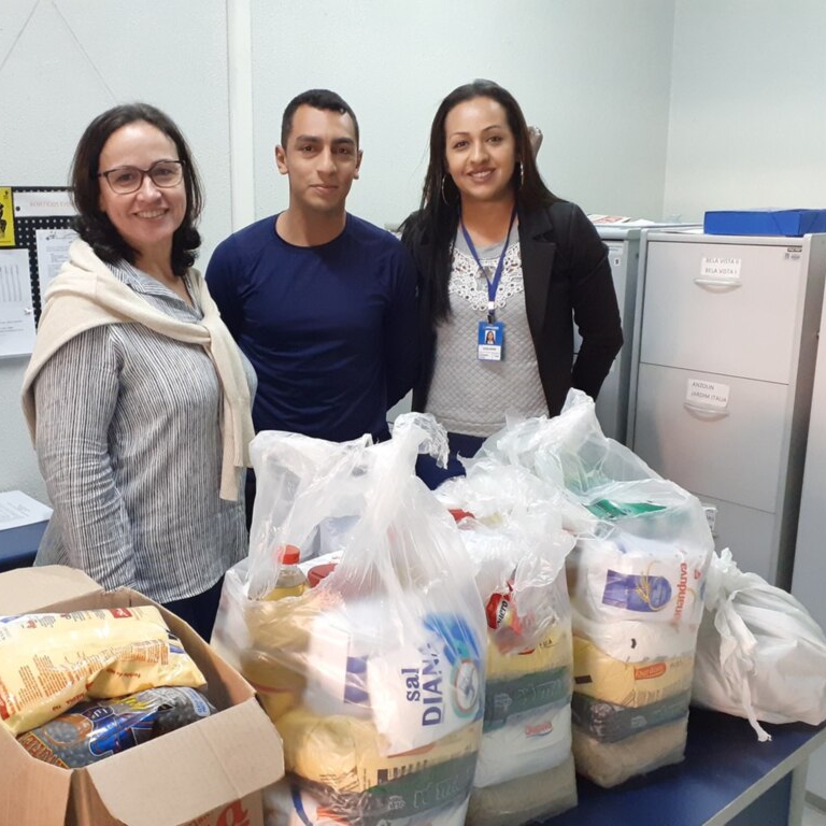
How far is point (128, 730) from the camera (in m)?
0.798
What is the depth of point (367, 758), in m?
0.867
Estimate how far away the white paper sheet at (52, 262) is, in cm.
264.5
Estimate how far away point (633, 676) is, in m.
1.071
